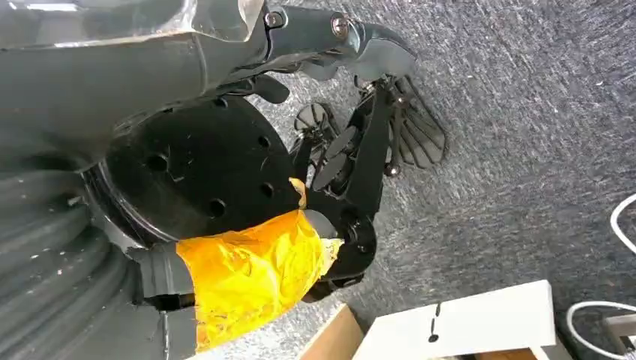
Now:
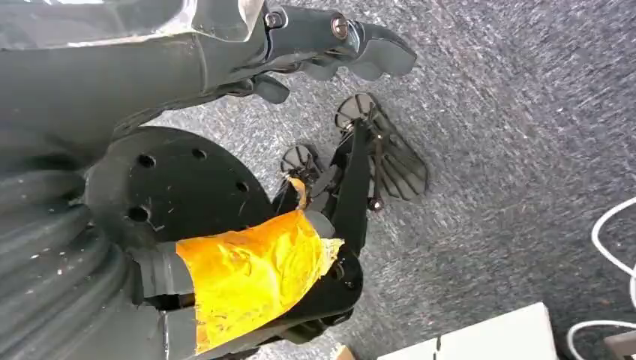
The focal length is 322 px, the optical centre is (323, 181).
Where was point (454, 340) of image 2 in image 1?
[453, 309]
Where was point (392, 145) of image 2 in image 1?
[413, 110]
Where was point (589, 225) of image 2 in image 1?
[609, 207]
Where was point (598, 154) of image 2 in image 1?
[632, 135]
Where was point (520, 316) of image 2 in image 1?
[521, 291]
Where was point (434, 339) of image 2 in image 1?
[434, 305]
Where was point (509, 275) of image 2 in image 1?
[517, 251]
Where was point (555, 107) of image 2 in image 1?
[594, 80]
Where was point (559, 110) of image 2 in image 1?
[599, 84]
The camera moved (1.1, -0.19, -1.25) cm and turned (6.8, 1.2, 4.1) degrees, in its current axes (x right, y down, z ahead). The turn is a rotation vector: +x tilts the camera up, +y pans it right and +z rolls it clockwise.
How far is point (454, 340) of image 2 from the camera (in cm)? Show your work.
Same point in image 1: (453, 309)
Lens distortion: small
With the camera's turn undone = (453, 309) rotated by (-6.8, -1.2, -4.1) degrees = (463, 344)
Parallax in x = 463 − 454 = 9 px, too small to triangulate
Depth ≈ 62.4 cm
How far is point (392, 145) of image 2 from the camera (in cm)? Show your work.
Same point in image 1: (413, 110)
Lens distortion: small
With the camera's turn undone = (413, 110) rotated by (-6.8, -1.2, -4.1) degrees = (400, 144)
Parallax in x = 400 − 392 = 8 px, too small to triangulate
Depth ≈ 61.8 cm
